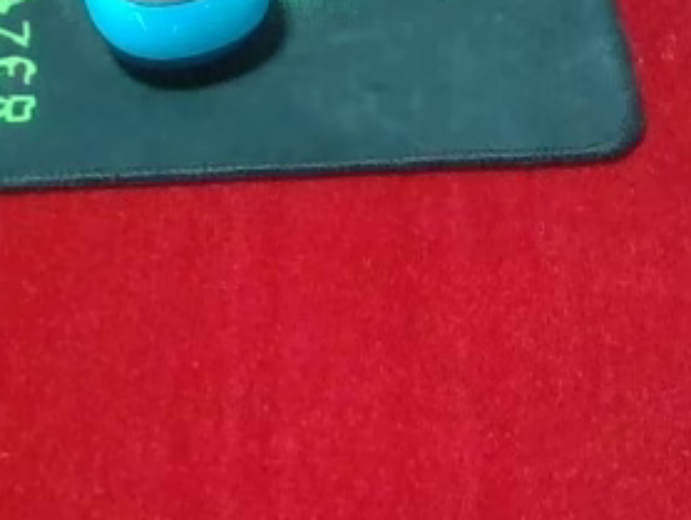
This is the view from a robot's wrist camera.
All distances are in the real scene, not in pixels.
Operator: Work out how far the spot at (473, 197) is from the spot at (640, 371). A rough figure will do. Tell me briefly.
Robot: About 0.07 metres apart.
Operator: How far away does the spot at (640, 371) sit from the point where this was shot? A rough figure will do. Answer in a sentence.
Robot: It's 0.40 metres away.
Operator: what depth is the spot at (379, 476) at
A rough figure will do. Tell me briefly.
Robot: Estimated at 0.38 metres.
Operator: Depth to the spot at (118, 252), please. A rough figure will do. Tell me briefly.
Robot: About 0.42 metres.
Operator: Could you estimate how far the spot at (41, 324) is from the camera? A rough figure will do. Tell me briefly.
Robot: About 0.40 metres from the camera.
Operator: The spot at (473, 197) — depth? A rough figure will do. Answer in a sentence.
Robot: I'd estimate 0.44 metres.
